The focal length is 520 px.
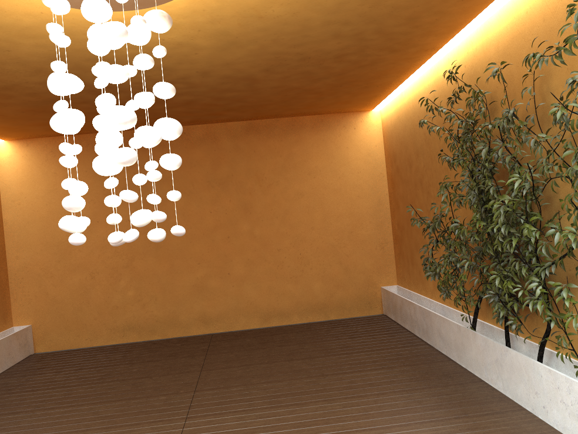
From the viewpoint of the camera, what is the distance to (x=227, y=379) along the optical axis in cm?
514

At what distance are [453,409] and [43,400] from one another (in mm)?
3805

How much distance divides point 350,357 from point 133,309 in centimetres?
343

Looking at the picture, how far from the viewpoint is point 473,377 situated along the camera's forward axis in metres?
4.51

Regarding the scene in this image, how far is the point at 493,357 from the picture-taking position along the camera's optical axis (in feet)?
13.7

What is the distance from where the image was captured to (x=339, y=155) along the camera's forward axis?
765 centimetres

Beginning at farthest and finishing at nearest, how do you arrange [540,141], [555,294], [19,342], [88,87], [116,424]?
[19,342]
[88,87]
[116,424]
[540,141]
[555,294]

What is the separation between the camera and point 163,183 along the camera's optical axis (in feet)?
24.4

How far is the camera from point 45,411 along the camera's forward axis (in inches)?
185

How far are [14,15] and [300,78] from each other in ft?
9.51

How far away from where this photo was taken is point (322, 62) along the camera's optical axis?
5012mm

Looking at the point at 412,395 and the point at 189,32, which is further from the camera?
the point at 412,395

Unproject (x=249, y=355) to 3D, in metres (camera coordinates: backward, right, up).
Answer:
(-5.99, -0.46, -1.59)

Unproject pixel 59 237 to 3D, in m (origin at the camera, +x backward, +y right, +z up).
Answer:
(-7.33, -3.24, -0.29)

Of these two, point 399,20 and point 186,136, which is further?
point 186,136

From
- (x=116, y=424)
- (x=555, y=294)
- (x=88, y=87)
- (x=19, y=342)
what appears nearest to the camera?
(x=555, y=294)

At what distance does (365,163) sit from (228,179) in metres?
2.02

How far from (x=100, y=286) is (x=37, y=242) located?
1060 mm

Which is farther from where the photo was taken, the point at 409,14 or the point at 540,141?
the point at 409,14

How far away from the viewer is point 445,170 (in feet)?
17.9

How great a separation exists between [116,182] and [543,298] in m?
2.78

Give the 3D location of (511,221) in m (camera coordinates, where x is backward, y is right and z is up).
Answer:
(-3.58, 1.53, -0.03)

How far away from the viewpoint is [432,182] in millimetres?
5863
